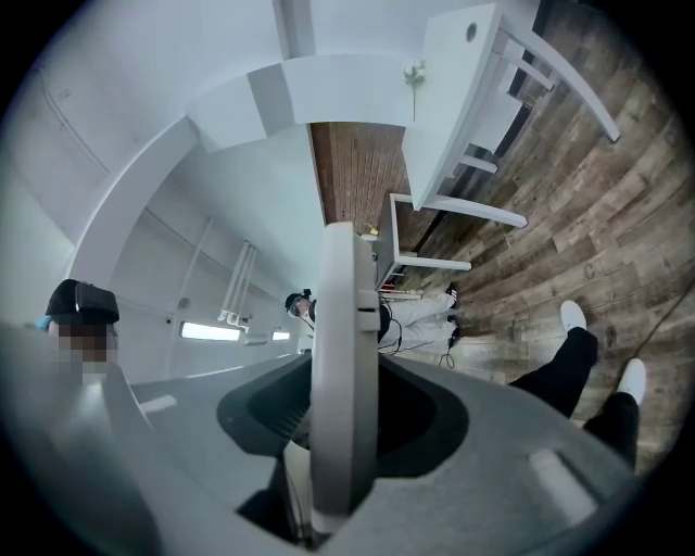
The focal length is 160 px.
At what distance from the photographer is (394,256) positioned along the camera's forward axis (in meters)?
1.159

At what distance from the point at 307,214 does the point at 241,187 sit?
68.7cm

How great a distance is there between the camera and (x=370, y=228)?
1.876 metres

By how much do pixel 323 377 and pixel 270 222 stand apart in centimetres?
193.5

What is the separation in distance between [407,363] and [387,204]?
1561 millimetres

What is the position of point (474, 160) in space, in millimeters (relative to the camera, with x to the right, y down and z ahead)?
(844, -784, 796)

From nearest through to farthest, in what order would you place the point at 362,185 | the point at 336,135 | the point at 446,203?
the point at 446,203 → the point at 336,135 → the point at 362,185

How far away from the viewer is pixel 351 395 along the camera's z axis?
0.065 metres

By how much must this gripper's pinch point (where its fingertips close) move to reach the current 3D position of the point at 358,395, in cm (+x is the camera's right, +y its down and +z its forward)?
(1.2, 0.3, -3.9)

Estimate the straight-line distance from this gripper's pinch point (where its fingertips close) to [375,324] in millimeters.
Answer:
41

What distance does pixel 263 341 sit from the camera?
281.8 cm

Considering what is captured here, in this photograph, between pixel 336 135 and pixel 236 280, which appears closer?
pixel 336 135

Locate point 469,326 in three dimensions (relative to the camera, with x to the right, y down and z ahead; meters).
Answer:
(0.955, 0.390, 1.088)

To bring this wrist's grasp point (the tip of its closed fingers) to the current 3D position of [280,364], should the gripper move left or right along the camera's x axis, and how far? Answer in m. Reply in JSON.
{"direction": "left", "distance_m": 0.030}

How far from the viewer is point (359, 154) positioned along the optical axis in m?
1.081

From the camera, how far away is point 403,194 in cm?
140.6

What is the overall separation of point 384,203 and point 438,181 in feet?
3.281

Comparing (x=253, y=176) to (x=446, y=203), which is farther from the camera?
(x=253, y=176)

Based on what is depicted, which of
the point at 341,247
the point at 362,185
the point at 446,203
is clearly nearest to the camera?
the point at 341,247

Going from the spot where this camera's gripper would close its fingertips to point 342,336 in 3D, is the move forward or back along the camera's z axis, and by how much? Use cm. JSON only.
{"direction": "back", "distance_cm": 3.0}

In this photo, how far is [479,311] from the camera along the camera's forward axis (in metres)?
1.011

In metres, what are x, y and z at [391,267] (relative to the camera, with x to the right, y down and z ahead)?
(0.337, -0.071, 1.249)

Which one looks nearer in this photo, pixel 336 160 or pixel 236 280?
pixel 336 160

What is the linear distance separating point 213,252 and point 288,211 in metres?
1.158

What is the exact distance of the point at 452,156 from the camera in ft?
1.411

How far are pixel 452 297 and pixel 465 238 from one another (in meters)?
0.535

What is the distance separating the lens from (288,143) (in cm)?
91.2
